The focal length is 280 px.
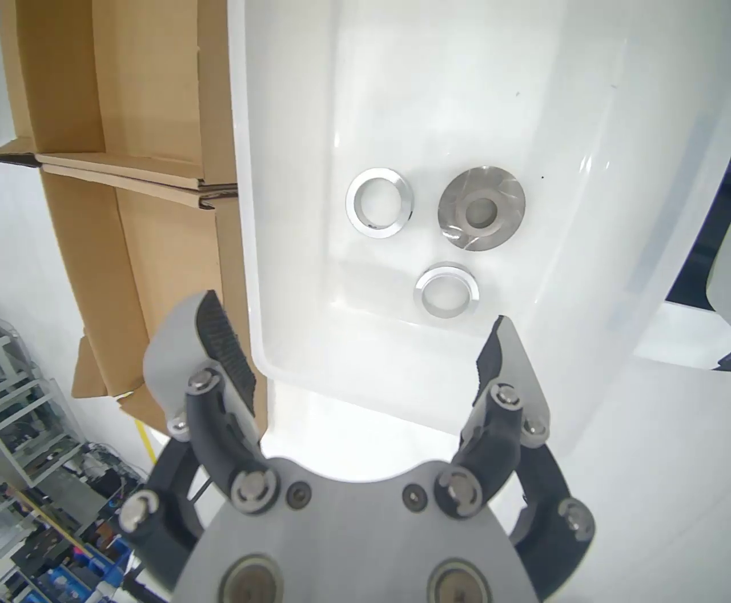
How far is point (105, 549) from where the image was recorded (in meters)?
2.673

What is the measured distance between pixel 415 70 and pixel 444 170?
6.6 cm

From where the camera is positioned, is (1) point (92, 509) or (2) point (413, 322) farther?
(1) point (92, 509)

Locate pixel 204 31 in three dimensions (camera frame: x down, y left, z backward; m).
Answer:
(-0.157, 0.087, -0.143)

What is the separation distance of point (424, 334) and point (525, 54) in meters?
0.204

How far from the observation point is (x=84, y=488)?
8.770ft

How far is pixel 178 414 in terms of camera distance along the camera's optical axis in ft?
0.261

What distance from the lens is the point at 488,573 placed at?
0.046 meters

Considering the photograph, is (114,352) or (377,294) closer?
(377,294)

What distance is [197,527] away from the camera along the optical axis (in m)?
0.066

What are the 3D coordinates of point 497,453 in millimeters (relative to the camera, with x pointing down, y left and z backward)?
(38, -36, -68)

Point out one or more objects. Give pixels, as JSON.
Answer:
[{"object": "clear tray", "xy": [428, 85]}]

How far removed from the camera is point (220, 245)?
0.641 ft

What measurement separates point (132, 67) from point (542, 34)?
13.06 inches

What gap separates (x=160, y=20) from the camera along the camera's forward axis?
20.2 centimetres

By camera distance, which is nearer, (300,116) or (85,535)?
(300,116)

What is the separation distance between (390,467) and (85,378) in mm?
473

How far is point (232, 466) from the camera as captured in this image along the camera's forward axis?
0.065 meters
